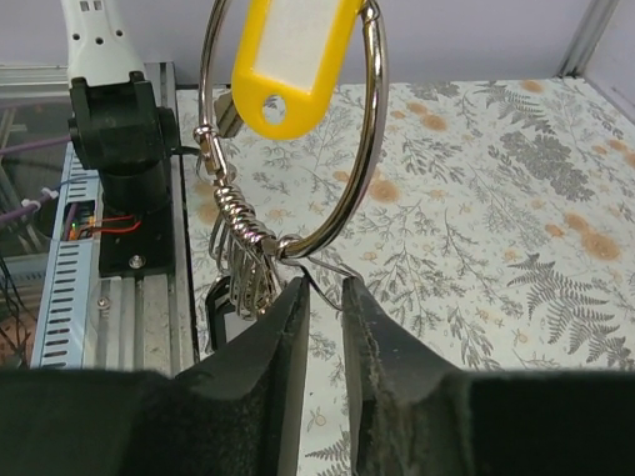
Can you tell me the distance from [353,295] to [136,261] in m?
0.397

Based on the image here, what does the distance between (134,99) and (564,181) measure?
21.29 inches

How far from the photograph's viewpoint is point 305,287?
13.5 centimetres

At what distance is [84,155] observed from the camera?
0.424 m

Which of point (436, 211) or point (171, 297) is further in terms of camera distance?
point (436, 211)

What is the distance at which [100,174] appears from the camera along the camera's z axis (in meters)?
0.479

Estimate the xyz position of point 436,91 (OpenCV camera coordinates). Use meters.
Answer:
(0.190, -0.233, 0.766)

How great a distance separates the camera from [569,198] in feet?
2.042

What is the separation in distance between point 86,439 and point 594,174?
754 mm

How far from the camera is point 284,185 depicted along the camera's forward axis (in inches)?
23.03

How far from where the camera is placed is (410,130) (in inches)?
27.12

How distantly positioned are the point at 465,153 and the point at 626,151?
0.866 feet

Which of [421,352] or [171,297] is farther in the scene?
[171,297]

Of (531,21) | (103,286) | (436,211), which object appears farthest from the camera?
(531,21)

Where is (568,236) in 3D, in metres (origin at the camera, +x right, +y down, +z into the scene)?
(0.299, -0.002, 0.575)

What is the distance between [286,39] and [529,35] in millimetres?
895

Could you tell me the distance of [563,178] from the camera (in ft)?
2.132

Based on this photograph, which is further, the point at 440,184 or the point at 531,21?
the point at 531,21

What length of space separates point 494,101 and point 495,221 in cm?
28.2

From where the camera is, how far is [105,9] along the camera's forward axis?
1.323 ft

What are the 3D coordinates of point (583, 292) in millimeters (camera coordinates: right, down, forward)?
(286, 59, 518)

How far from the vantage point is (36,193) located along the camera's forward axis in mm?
549

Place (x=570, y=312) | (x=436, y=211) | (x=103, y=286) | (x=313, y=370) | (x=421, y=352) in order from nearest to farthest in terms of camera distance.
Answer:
(x=421, y=352)
(x=313, y=370)
(x=103, y=286)
(x=570, y=312)
(x=436, y=211)
